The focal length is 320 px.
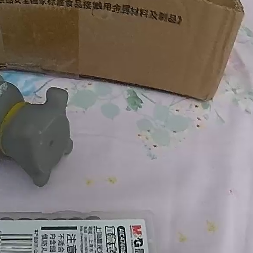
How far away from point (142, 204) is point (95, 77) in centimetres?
10.3

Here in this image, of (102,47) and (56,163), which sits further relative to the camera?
(102,47)

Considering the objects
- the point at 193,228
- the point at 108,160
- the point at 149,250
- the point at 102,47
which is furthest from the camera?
the point at 102,47

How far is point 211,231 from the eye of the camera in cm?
16.4

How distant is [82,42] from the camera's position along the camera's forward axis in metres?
0.206

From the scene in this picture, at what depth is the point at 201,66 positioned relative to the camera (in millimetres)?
206

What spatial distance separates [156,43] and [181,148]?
0.067m

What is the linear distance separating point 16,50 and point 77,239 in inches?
5.62

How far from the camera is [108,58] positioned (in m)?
0.213

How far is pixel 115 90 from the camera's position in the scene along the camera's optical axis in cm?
22.6

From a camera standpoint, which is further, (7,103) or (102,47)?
(102,47)

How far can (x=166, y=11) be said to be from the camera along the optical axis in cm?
18.3

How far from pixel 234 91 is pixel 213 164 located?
81mm

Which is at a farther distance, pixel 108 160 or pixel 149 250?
pixel 108 160

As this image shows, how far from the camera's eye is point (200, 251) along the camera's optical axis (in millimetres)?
155

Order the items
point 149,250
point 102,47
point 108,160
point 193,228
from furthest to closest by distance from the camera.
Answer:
1. point 102,47
2. point 108,160
3. point 193,228
4. point 149,250

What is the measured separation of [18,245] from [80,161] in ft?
0.210

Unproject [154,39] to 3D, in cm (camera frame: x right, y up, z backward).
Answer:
(1.8, 5.5, -19.8)

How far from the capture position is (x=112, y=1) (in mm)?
183

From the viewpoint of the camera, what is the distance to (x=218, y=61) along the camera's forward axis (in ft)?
0.661

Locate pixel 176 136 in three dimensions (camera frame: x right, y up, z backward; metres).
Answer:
(0.032, -0.006, -0.207)

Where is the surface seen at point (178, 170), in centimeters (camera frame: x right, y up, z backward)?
(3.1, -2.5, -18.9)

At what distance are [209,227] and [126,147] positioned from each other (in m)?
0.068
